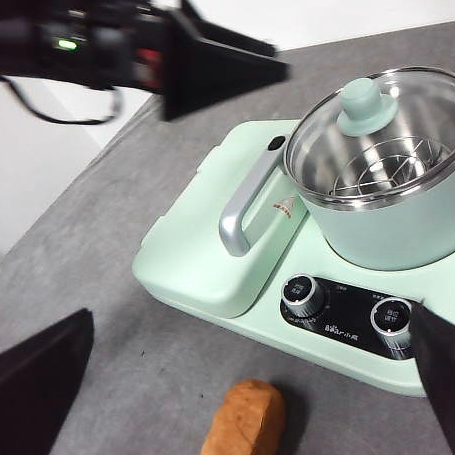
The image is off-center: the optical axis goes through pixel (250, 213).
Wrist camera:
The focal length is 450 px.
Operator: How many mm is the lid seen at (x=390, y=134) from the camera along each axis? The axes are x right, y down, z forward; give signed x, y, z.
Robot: (117, -67, 381)
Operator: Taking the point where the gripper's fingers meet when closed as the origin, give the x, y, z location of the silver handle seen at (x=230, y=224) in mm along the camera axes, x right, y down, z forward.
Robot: (-20, -19, 300)
